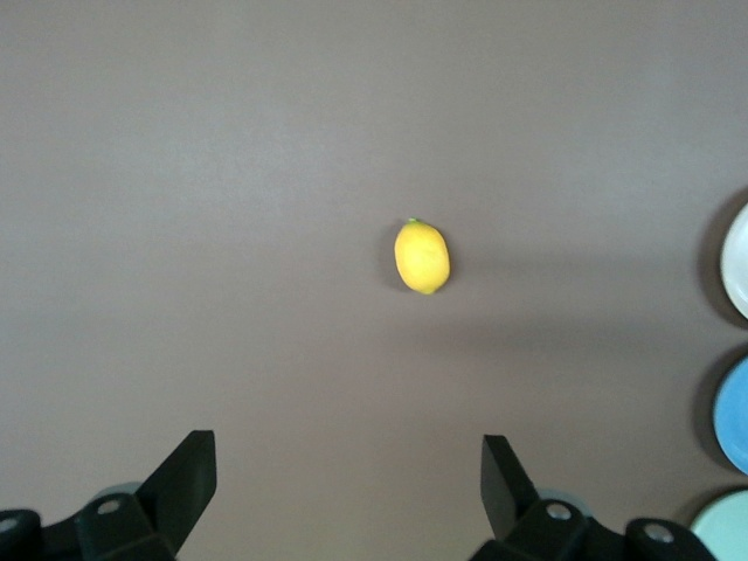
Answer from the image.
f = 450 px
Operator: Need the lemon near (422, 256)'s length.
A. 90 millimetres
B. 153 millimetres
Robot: A. 90 millimetres
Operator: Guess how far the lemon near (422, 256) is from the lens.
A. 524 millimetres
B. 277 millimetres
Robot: A. 524 millimetres
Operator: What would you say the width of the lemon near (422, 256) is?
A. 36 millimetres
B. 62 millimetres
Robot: B. 62 millimetres
